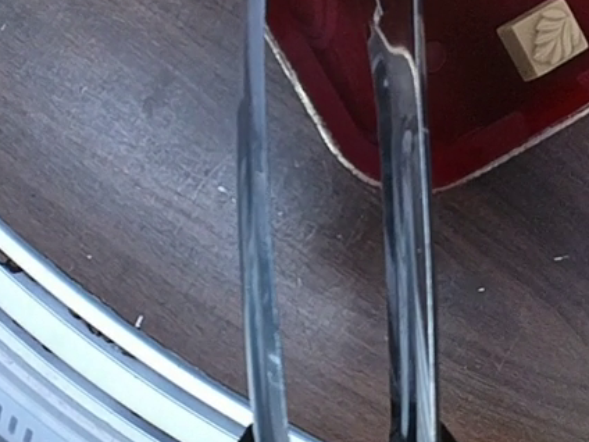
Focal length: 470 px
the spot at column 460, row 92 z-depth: 14.4 centimeters.
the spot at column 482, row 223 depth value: 15.5 centimeters.
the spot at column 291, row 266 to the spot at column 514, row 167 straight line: 8.6 centimeters.
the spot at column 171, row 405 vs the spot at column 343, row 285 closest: The spot at column 343, row 285.
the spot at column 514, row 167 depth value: 14.8 centimeters.
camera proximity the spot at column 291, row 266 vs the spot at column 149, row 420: The spot at column 291, row 266.
